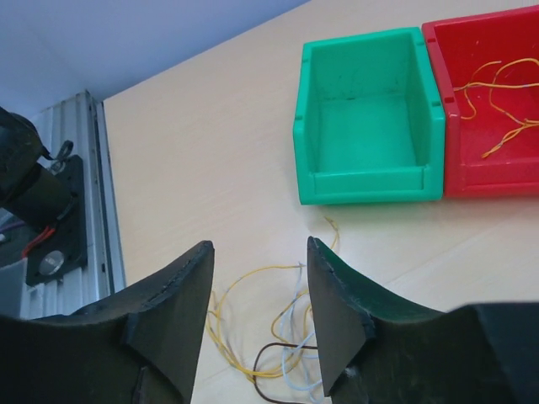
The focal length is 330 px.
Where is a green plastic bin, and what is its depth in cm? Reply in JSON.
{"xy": [369, 121], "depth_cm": 37.5}
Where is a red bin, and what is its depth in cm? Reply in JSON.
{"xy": [465, 44], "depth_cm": 32.9}
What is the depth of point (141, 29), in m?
0.561
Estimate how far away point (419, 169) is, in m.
0.271
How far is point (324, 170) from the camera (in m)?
0.352
